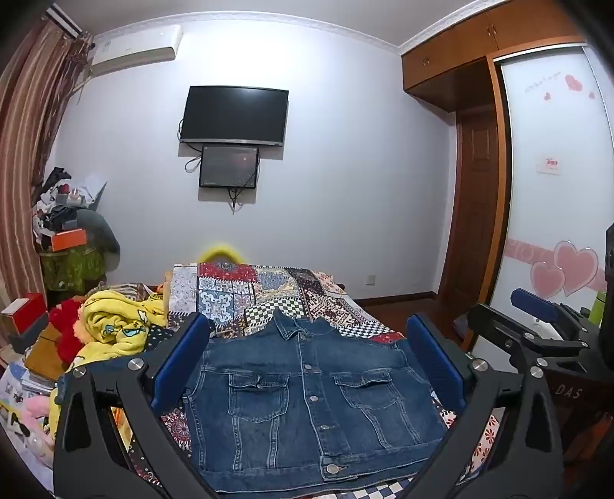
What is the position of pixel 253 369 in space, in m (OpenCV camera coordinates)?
(-0.119, 0.268, 0.458)

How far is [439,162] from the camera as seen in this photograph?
198.4cm

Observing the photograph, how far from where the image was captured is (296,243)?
178.1 centimetres

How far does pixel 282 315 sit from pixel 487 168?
2114 mm

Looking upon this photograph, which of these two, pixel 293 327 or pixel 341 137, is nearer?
pixel 293 327

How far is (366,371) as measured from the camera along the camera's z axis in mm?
488

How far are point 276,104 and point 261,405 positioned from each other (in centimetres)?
167.4

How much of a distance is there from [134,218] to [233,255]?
82.9 cm

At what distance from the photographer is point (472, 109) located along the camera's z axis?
1.570 m

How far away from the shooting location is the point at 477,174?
1691 millimetres

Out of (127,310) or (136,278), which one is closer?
(127,310)

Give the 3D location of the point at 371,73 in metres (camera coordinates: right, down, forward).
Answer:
(0.563, -1.519, 1.588)

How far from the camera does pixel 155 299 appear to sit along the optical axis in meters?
0.681

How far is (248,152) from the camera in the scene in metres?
1.451

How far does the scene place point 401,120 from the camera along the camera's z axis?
1.765m

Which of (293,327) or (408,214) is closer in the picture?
(293,327)

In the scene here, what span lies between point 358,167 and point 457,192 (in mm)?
1112
